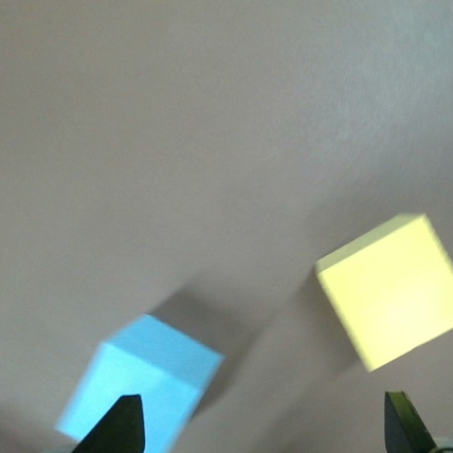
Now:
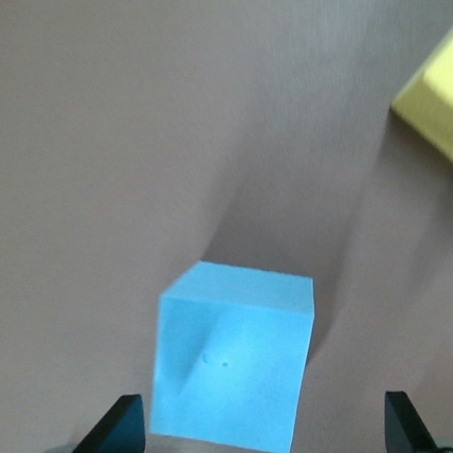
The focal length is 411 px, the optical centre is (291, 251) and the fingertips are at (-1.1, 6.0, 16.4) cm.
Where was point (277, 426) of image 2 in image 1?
out of view
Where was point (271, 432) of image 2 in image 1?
out of view
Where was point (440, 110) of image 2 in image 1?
[327, 295]
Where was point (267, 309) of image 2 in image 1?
[171, 375]
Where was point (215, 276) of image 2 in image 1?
[152, 334]
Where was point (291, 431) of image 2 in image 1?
out of view
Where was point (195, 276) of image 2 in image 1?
[137, 329]
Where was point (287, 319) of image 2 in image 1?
[183, 387]
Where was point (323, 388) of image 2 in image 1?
[201, 438]
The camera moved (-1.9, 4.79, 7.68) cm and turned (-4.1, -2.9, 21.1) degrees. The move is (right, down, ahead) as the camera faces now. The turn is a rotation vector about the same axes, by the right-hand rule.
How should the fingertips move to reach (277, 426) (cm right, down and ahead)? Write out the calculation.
Match in image 1: out of view, so can't triangulate
Estimated depth ~ 16.4 cm
Right of the camera = (x - centre x) * depth / focal length = (277 - 291) * 16.4 / 411 = -0.6 cm
Down from the camera = (y - centre y) * depth / focal length = (426 - 251) * 16.4 / 411 = 7.0 cm
From the fingertips = (right, down, depth) - fingertips = (-0.6, 7.0, 16.4) - (-1.1, 6.0, 16.4) = (0.5, 1.0, 0.0) cm
Is that point where the fingertips would close? maybe
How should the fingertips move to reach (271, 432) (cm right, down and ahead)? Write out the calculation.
Match in image 1: out of view, so can't triangulate
Estimated depth ~ 16.5 cm
Right of the camera = (x - centre x) * depth / focal length = (271 - 291) * 16.5 / 411 = -0.8 cm
Down from the camera = (y - centre y) * depth / focal length = (432 - 251) * 16.5 / 411 = 7.3 cm
From the fingertips = (right, down, depth) - fingertips = (-0.8, 7.3, 16.5) - (-1.1, 6.0, 16.4) = (0.3, 1.3, 0.1) cm
Is that point where the fingertips would close? maybe
